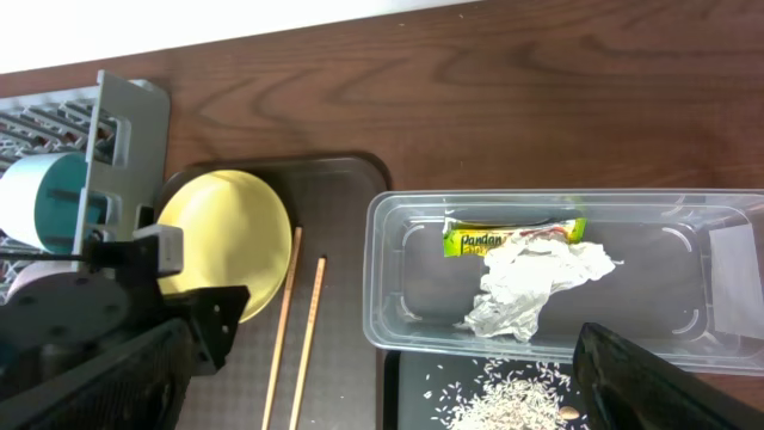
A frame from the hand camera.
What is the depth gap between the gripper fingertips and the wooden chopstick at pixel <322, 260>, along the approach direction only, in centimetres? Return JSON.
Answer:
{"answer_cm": 31}
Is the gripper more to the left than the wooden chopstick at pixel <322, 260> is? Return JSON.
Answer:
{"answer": false}
